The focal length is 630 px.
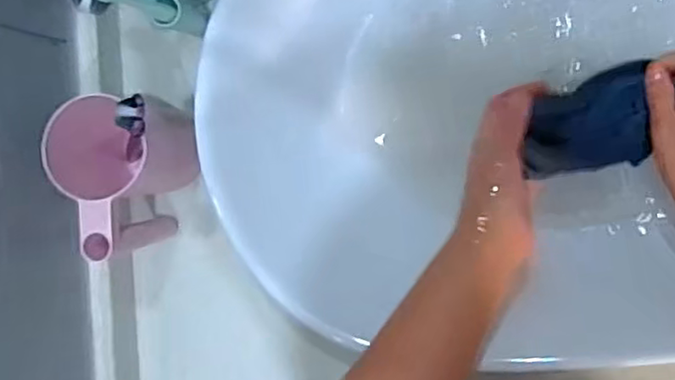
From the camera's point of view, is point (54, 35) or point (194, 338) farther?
point (194, 338)

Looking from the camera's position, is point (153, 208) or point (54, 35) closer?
point (54, 35)

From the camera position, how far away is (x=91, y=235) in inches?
18.87

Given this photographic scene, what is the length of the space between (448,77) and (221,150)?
0.671 feet

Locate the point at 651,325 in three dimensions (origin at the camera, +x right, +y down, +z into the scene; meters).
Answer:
(0.264, 0.114, 0.505)

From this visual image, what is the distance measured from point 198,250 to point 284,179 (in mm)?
101

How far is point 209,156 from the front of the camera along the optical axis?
19.51 inches

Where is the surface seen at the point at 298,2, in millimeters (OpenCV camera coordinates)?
(-30, -153, 513)

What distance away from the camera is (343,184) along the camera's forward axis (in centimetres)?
55.1

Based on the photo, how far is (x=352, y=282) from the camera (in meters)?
0.55

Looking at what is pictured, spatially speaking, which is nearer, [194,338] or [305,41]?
[305,41]

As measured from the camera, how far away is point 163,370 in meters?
0.59

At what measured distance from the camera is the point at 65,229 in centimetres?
51.8

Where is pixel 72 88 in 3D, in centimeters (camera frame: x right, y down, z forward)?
(-20.4, -8.3, 53.8)

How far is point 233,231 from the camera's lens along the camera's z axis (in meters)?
0.50

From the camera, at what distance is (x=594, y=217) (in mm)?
530

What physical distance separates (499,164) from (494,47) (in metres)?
0.16

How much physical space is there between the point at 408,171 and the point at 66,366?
29.9 cm

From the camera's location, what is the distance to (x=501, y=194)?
0.42 metres

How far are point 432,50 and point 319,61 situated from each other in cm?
10.1

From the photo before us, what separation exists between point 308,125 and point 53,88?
0.19m
